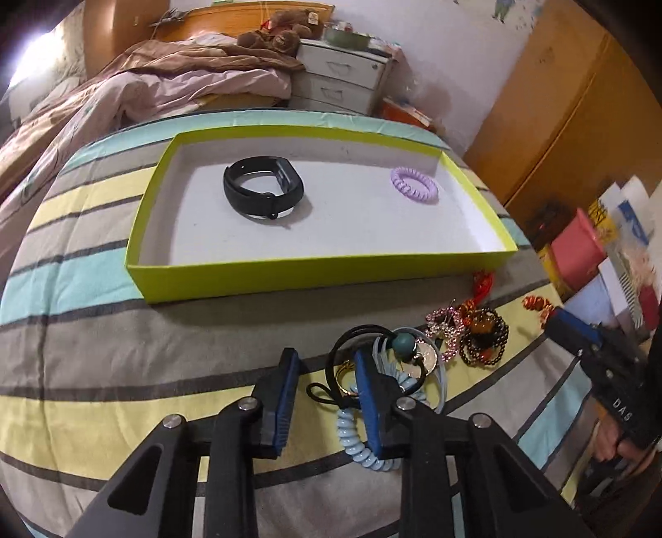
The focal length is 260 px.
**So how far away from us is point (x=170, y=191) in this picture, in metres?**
Approximately 0.160m.

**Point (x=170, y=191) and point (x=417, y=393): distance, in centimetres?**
Approximately 22.0cm.

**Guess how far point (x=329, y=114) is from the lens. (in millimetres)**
Approximately 293mm.

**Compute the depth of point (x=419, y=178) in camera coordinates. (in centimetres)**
Approximately 24.3cm.

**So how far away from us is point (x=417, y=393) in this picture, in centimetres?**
Approximately 12.6cm.

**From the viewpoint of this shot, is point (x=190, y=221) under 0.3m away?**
Yes.

